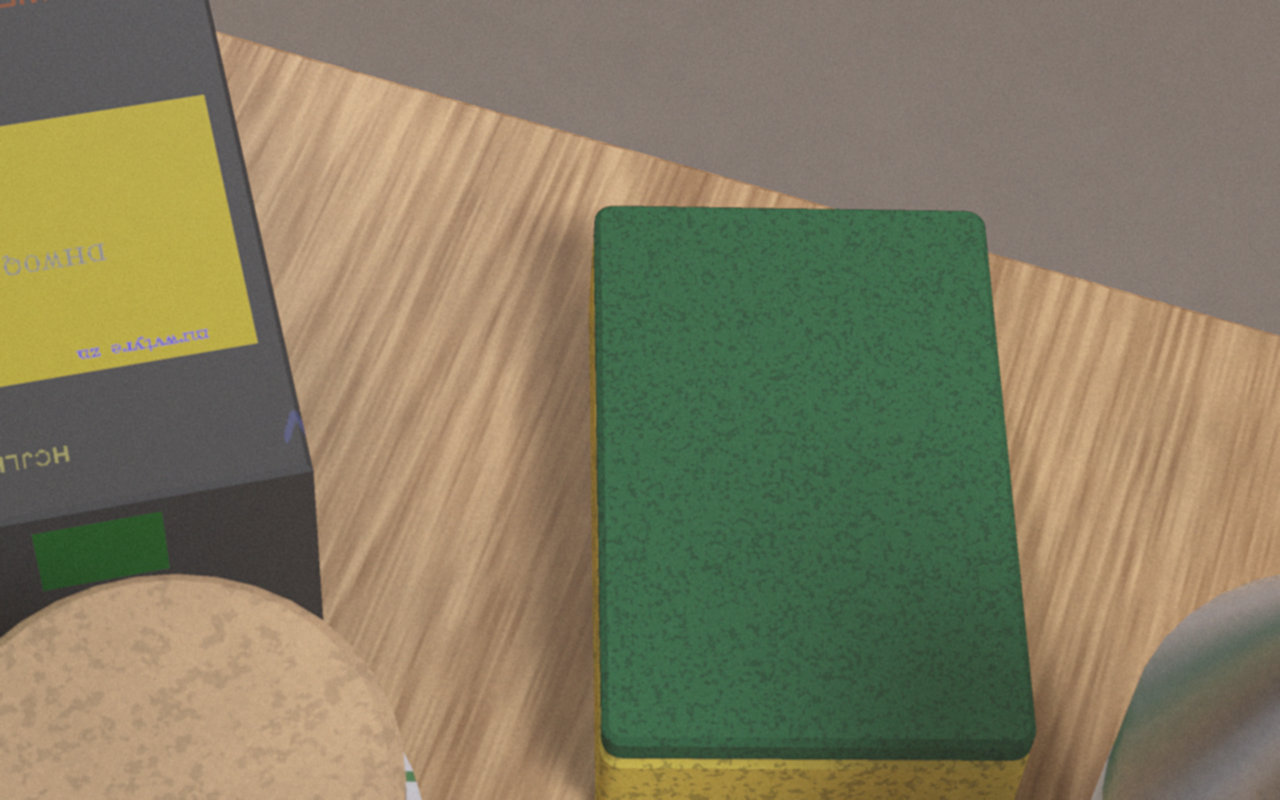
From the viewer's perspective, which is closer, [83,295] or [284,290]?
[83,295]

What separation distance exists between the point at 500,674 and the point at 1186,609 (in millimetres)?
111

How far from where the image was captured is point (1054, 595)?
1.647 feet

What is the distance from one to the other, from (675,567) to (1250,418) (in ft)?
0.371

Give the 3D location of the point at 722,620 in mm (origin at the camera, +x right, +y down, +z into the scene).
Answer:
(12, 33, 464)

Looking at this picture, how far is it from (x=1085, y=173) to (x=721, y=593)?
93.3 centimetres

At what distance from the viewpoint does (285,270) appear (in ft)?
1.737

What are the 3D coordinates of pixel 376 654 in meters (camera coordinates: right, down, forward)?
(-0.041, 0.040, 0.489)

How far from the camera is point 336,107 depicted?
1.802ft

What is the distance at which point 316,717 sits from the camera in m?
0.367

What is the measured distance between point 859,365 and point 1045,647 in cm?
5.4

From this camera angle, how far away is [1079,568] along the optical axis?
1.657 feet

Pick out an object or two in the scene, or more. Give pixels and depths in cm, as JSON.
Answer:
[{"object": "sponge", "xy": [801, 509], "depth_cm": 47.6}]

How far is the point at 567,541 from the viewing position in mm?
503

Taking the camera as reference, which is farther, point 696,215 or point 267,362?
point 696,215

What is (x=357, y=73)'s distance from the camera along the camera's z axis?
554 millimetres

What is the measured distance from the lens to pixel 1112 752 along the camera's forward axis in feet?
1.241

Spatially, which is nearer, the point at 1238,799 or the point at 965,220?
the point at 1238,799
